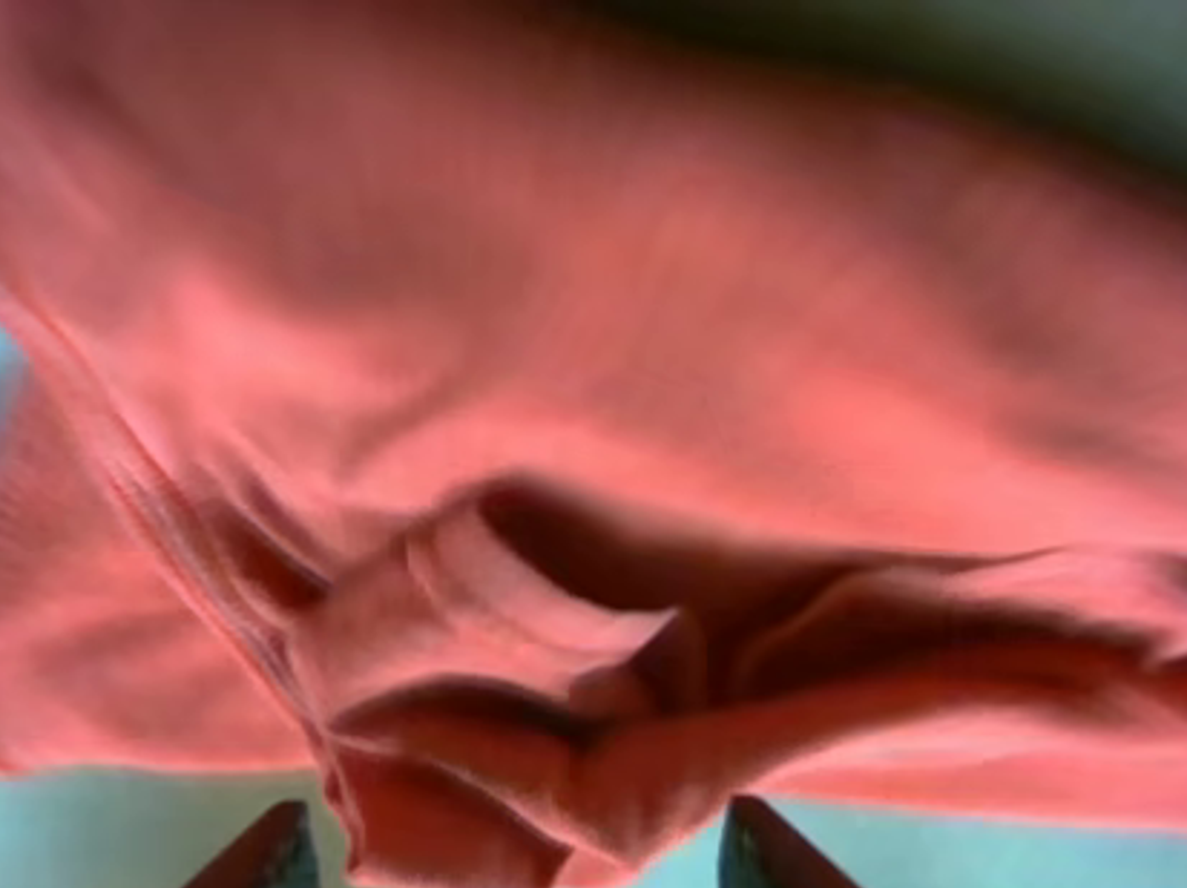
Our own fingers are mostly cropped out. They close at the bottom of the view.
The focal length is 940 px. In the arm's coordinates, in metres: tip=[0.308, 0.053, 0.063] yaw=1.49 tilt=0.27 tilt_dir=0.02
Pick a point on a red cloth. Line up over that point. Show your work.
Red cloth: pixel (668, 435)
Spot straight below the gripper: (511, 502)
Gap right in the image ~ 0.021 m
Gap up in the image ~ 0.012 m
Image right, in the arm's axes = (cos(yaw), sin(yaw)) = (cos(1.49), sin(1.49)) = (0.081, 0.997)
Image up, in the arm's axes = (-sin(yaw), cos(yaw)) = (-0.997, 0.081)
Move = gap right * image right + gap up * image up = 0.021 * (0.081, 0.997) + 0.012 * (-0.997, 0.081) = (-0.010, 0.022) m
New position = tip + move = (0.308, 0.053) + (-0.010, 0.022) = (0.298, 0.075) m
Distance to move = sqrt((-0.010)**2 + 0.022**2) = 0.024 m
Lined up already (within 0.02 m)? 0.024 >= 0.02, so no
